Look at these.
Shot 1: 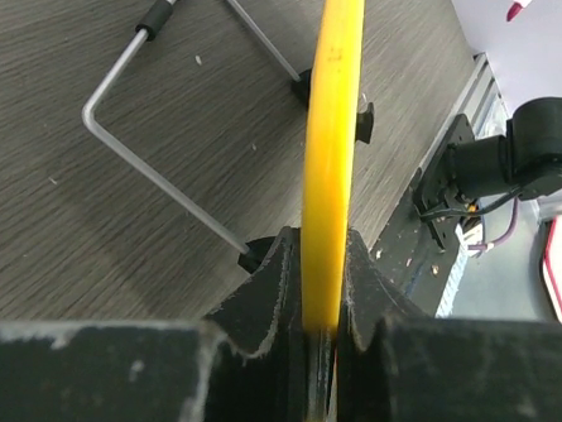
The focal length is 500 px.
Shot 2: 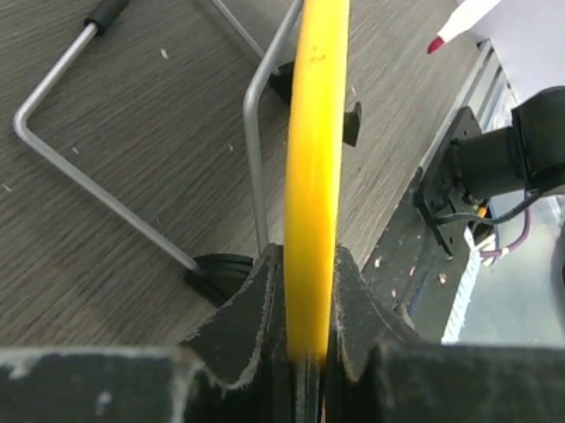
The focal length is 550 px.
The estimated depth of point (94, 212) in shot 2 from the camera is 24.0cm.
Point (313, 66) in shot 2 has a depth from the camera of 9.3cm.
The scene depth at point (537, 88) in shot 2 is 75.9cm.
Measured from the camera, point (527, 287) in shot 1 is 69.3cm away.
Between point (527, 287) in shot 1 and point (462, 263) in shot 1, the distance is 23.5cm.
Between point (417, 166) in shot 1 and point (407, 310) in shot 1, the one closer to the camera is point (407, 310) in shot 1.
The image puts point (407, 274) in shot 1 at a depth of 43.4cm.
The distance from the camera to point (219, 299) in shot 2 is 27.4cm.
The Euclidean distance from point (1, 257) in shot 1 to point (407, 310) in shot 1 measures 16.9cm.
